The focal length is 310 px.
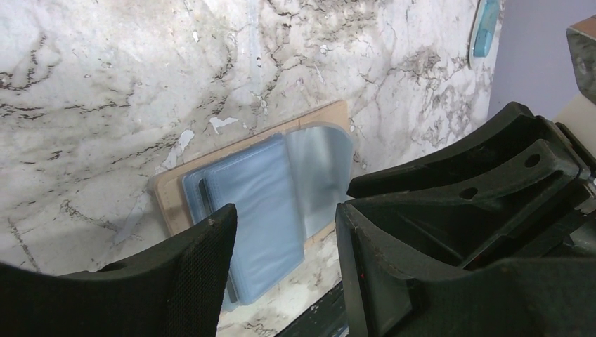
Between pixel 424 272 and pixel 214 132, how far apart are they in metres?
0.13

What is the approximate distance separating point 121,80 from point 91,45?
0.052 feet

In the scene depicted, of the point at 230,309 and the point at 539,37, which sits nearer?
the point at 230,309

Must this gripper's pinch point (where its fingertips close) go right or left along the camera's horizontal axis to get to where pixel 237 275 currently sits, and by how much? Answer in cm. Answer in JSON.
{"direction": "left", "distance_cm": 3.0}

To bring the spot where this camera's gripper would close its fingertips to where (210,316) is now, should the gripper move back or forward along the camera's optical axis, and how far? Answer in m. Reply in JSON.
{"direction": "back", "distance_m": 0.044}

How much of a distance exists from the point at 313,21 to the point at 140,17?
11.3 centimetres

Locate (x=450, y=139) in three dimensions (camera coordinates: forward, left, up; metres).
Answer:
(0.469, -0.231, 0.051)

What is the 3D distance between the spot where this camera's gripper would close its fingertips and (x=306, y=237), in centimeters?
9.9

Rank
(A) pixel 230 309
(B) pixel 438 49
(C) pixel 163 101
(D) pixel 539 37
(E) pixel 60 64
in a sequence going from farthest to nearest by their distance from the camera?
(D) pixel 539 37
(B) pixel 438 49
(A) pixel 230 309
(C) pixel 163 101
(E) pixel 60 64

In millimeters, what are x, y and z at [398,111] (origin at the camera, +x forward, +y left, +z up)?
(322, -104, 64)

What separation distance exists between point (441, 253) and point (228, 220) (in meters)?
0.14

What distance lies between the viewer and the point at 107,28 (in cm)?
12.0

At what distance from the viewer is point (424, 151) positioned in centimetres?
39.9

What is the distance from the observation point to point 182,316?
80 millimetres

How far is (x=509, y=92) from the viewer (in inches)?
24.01

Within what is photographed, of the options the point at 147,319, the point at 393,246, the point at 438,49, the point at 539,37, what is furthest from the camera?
the point at 539,37

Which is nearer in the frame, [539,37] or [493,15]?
[493,15]

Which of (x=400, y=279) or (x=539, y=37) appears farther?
(x=539, y=37)

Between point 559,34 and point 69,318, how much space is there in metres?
0.74

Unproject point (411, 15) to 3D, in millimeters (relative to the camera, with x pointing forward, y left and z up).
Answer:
(300, -110, 156)

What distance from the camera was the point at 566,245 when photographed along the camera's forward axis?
0.542 feet

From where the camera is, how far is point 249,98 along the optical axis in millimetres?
178

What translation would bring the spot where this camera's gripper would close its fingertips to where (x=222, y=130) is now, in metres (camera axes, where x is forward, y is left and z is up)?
(0.020, 0.036, 0.042)

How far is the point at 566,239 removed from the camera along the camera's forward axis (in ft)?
0.54

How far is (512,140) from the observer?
18.3 centimetres

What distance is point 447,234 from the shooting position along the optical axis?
0.19 metres

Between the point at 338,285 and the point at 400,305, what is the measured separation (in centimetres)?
25.9
